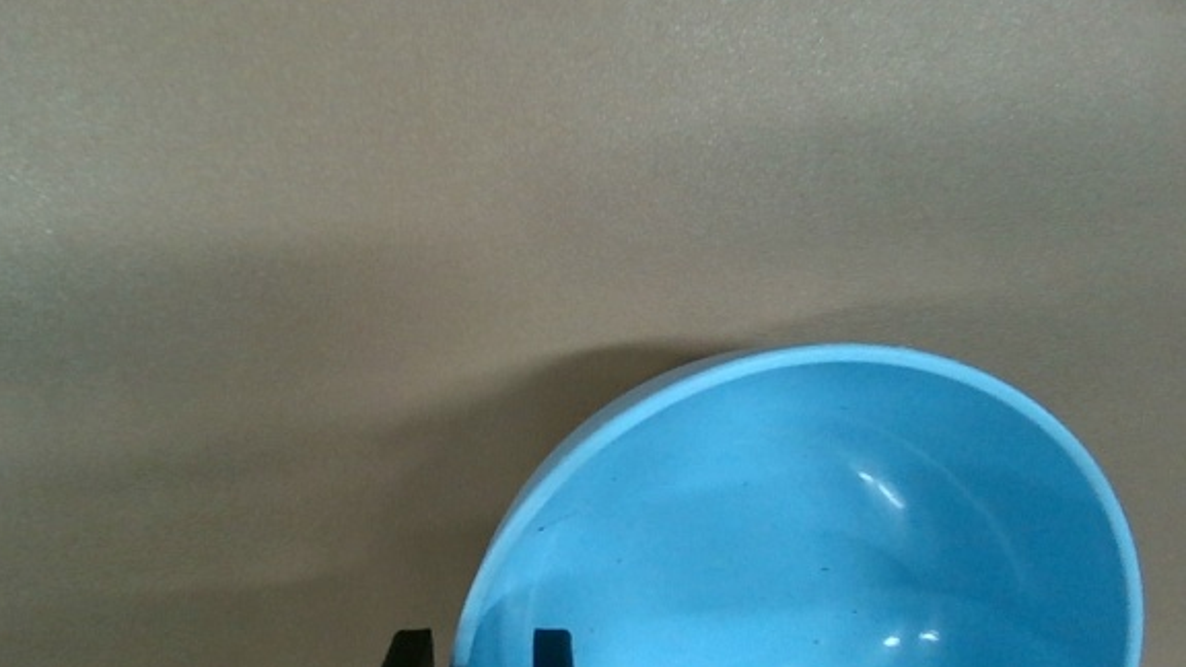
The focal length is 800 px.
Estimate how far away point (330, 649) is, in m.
0.198
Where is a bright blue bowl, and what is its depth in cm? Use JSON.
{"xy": [845, 556], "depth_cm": 19.1}
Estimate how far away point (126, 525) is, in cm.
18.7
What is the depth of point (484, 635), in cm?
15.7
